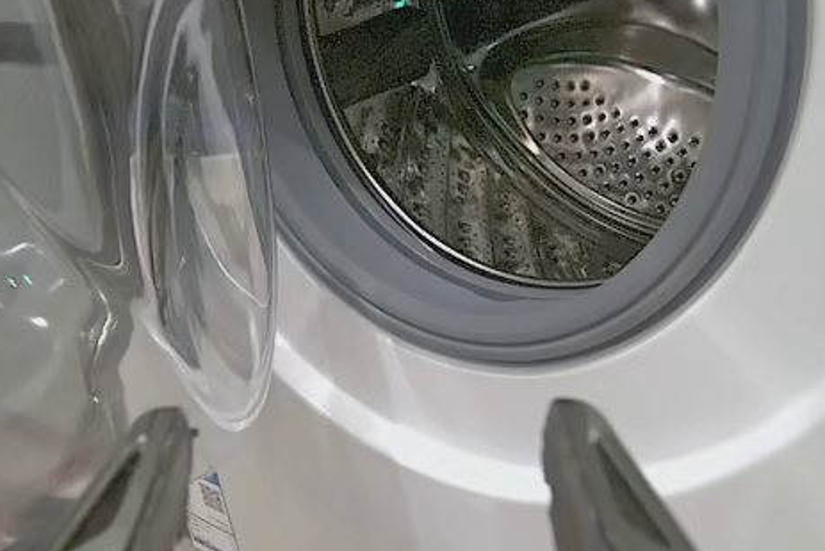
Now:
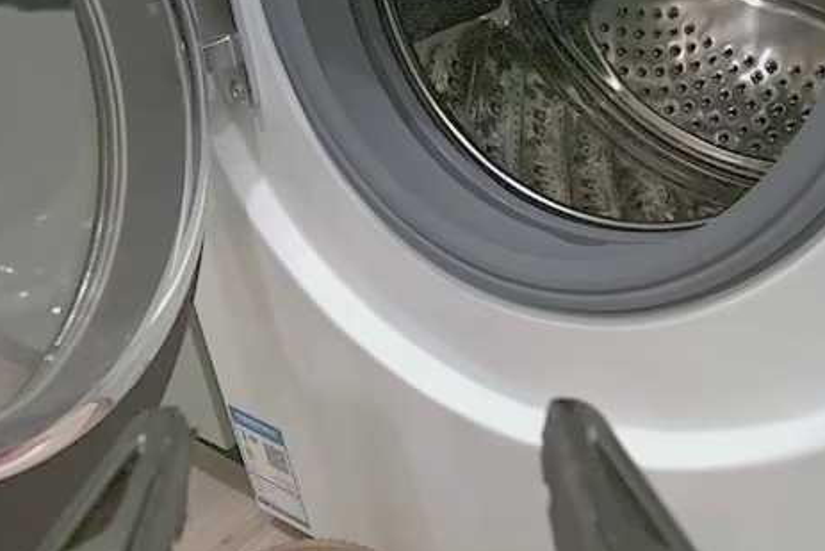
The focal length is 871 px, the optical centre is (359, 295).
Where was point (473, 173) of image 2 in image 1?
[397, 231]
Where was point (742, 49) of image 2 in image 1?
[646, 120]
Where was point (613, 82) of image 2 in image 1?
[532, 147]
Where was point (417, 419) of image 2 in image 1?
[346, 460]
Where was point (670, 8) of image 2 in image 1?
[583, 81]
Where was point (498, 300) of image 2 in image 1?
[420, 349]
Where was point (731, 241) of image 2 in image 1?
[622, 300]
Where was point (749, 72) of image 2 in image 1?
[653, 141]
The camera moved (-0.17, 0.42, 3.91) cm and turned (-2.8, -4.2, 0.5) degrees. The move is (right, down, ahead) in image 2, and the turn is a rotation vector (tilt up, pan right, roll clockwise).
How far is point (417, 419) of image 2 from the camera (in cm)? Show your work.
Match in image 1: (346, 460)
Lens distortion: small
Without the rotation = (346, 460) rotated by (2.8, 4.2, -0.5) degrees = (411, 416)
Shift in x = 411 - 417 = -6 px, too small to triangulate
Depth by eye: about 55.8 cm
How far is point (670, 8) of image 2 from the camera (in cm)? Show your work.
Match in image 1: (583, 81)
Lens distortion: small
Without the rotation = (583, 81) rotated by (2.8, 4.2, -0.5) degrees = (654, 28)
Shift in y = 28 - 8 = 20 px
Pixels from centre = 28 - 295 = -267 px
Depth = (focal length * move down - pixels from centre * move ahead) / shift = (871 * 0.42 - (-267) * 3.91) / 20 = (365.82 - (-1043.97)) / 20 = 1409.79 / 20 = 70.5 cm
